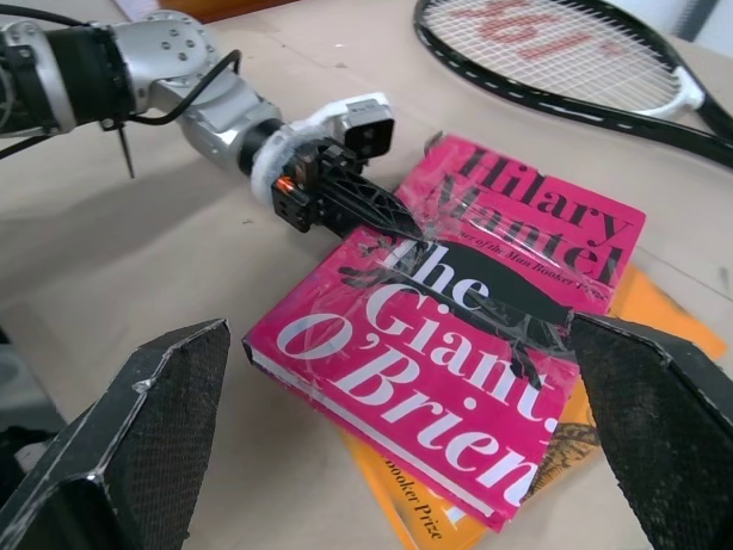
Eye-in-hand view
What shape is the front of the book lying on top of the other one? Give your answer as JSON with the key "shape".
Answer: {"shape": "rectangle"}
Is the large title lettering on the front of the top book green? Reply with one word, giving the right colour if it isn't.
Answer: White
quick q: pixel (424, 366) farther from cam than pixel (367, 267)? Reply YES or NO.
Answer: NO.
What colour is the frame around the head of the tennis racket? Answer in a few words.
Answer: Mostly black
